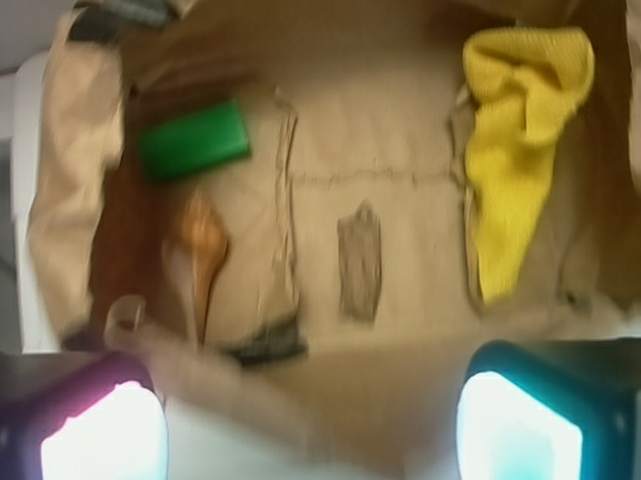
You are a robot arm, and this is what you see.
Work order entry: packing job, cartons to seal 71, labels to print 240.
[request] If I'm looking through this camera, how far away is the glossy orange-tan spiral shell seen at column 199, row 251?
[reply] About 223 millimetres
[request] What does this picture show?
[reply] A gripper's view of a creased brown paper surface holding a yellow cloth, a green block, an orange-tan spiral object, a grey-brown piece that looks like wood or bark, and a dark item.
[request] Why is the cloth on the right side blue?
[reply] The cloth on the right isn't blue; it is yellow.
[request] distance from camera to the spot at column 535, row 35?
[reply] About 191 millimetres
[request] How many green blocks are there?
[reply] There is one green block.
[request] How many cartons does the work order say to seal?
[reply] The work order says to seal 71 cartons.
